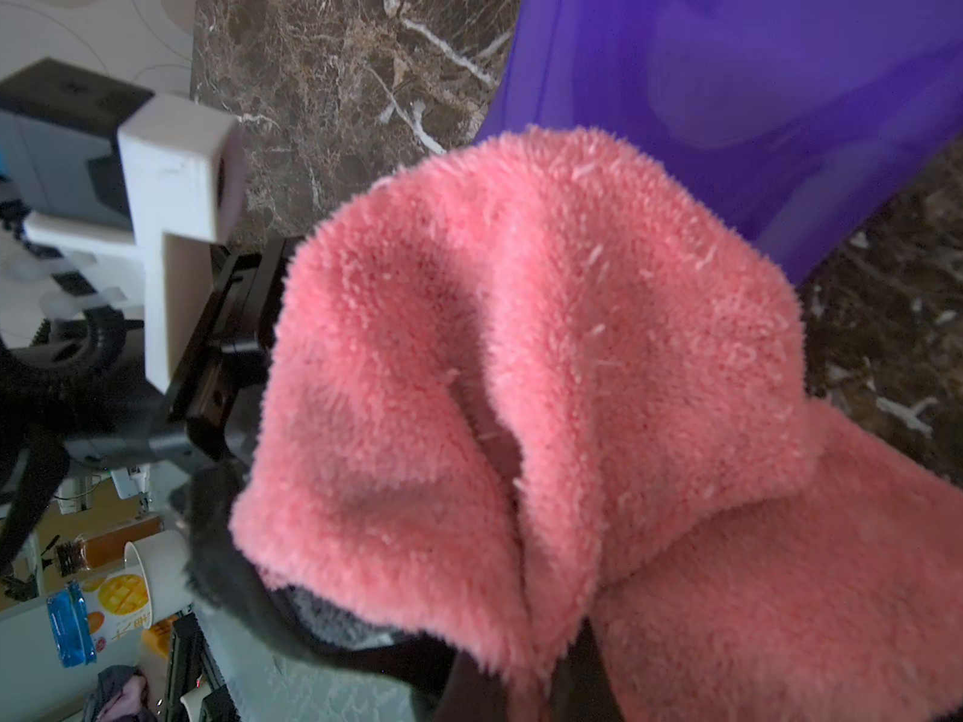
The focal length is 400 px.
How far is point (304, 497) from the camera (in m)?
0.066
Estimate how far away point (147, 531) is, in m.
0.586
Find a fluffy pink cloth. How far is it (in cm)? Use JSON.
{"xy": [549, 444], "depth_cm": 6.8}
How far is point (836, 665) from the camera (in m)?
0.076
